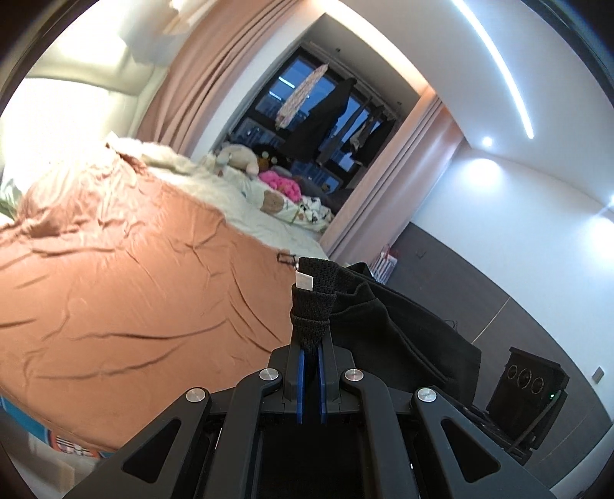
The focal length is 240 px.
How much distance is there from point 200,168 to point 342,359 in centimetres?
149.5

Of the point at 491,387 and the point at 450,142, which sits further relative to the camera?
the point at 450,142

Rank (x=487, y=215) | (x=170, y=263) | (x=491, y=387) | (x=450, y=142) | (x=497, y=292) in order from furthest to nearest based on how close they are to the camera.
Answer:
(x=450, y=142) → (x=487, y=215) → (x=497, y=292) → (x=491, y=387) → (x=170, y=263)

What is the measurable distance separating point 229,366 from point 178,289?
271 mm

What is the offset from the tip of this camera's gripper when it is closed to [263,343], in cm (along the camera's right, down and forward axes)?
(-13.3, 18.8, 52.2)

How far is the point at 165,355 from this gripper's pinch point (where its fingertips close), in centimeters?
43.7

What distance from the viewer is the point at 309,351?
100 mm

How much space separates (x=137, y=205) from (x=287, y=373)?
37.42 inches

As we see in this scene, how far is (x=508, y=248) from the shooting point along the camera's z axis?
4.337ft

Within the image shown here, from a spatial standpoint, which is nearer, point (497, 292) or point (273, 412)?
point (273, 412)

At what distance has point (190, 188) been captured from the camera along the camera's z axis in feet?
3.36

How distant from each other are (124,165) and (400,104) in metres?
2.57

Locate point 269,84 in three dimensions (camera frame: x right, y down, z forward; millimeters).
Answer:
(-445, -2015, 2008)

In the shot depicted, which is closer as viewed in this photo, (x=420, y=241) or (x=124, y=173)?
(x=124, y=173)

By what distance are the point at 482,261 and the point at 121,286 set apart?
2.10 meters

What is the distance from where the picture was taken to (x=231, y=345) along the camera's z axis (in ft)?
1.87

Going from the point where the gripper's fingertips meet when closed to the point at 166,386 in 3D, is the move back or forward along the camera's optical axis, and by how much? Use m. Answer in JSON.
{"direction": "forward", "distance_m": 0.219}

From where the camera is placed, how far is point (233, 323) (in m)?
0.64

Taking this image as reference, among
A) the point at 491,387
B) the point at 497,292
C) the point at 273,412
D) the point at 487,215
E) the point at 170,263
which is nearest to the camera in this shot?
the point at 273,412

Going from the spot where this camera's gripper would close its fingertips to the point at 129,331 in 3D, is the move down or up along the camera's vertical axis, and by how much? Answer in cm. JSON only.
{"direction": "down", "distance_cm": 10.3}

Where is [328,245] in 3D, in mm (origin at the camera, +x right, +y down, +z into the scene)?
(162, -179, 1987)

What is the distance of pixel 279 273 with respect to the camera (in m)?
1.05

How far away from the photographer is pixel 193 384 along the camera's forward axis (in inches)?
15.68

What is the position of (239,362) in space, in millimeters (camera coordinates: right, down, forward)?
(-174, 238, 536)

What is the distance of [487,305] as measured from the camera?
53.04 inches

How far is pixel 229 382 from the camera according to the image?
46.6cm

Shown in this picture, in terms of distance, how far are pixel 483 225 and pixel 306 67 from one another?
96.37 inches
